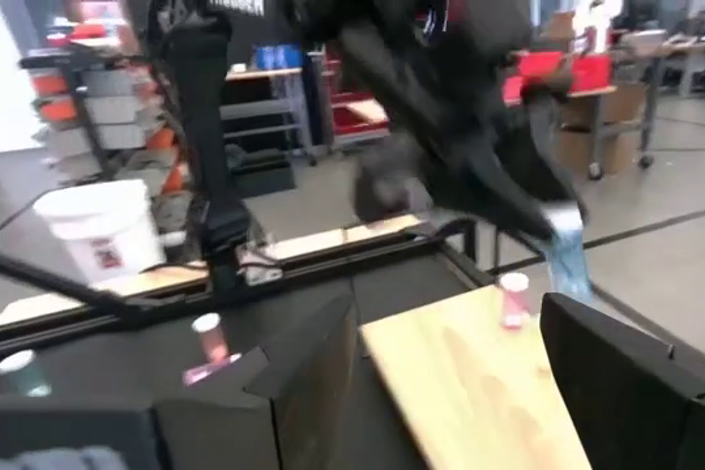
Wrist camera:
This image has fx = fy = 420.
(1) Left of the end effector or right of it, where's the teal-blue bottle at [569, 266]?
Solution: right
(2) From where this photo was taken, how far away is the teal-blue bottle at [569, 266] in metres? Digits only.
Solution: 0.267
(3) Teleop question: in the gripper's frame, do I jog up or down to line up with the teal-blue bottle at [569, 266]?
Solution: down
